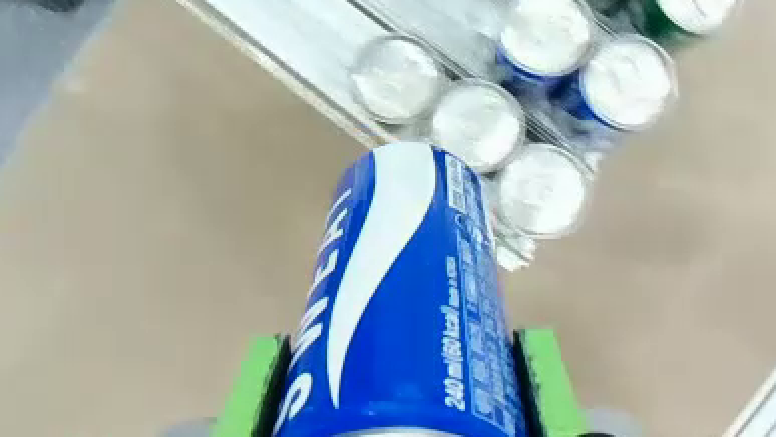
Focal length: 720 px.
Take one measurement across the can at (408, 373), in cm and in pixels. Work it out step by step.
Actual size ≈ 4.3 cm
Edge pixels: (294, 351), (520, 395)
Size in the image = sqrt((520 - 294)^2 + (395 - 351)^2) = 230 px
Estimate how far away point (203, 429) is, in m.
0.12
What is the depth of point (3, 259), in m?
0.55
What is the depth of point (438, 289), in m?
0.14
